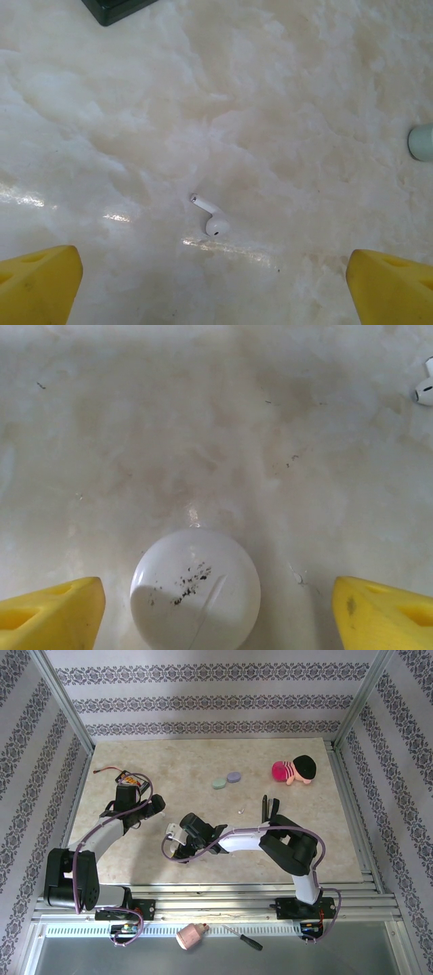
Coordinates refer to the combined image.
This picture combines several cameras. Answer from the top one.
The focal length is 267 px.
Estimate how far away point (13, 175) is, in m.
0.136
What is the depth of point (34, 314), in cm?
7.1
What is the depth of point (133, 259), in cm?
15.7
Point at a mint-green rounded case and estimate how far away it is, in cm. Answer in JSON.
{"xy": [420, 142], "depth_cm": 27.5}
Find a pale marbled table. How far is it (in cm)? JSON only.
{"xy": [285, 101], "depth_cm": 21.8}
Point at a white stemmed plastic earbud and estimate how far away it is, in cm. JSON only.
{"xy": [211, 218], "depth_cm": 17.4}
